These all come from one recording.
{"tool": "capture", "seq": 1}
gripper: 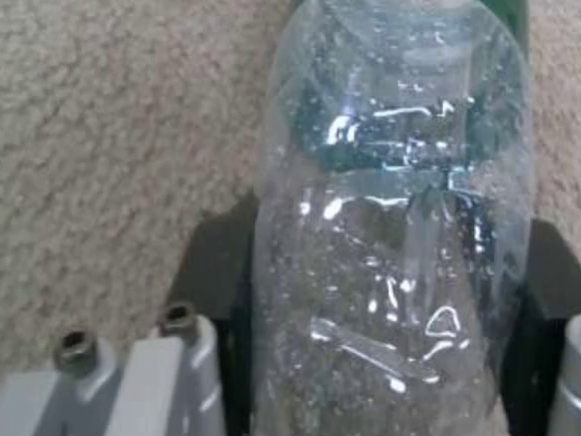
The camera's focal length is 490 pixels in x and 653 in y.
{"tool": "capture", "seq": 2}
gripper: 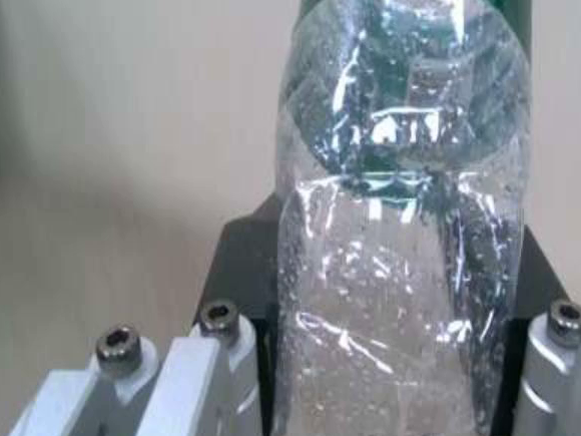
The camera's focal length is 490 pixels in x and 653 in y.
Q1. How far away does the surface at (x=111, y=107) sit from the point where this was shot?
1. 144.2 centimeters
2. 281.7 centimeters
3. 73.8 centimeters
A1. 3

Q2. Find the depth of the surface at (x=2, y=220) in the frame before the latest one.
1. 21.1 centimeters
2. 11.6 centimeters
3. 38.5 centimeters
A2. 2

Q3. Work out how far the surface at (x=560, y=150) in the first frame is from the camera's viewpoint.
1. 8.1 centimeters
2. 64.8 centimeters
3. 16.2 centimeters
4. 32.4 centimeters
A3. 3

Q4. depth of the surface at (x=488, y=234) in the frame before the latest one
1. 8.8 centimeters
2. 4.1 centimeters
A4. 1

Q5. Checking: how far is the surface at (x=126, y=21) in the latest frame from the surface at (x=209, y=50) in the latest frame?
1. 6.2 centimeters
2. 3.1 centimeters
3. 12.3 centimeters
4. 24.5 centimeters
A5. 3

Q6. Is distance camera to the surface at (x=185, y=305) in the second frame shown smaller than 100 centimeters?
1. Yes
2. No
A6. 1

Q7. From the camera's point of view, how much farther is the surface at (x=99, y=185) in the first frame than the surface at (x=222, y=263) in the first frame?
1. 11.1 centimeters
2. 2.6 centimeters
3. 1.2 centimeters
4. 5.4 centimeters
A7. 2

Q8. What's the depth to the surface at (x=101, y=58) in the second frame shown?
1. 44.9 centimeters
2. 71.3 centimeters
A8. 2

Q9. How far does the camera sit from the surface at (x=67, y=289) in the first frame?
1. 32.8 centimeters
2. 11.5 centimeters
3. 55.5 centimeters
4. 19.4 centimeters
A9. 2

